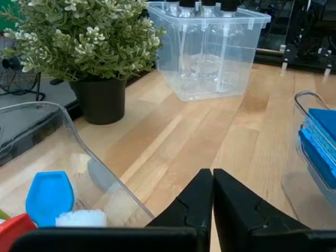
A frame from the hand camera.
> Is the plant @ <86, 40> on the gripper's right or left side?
Left.
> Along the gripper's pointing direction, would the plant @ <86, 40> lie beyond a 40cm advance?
Nope.
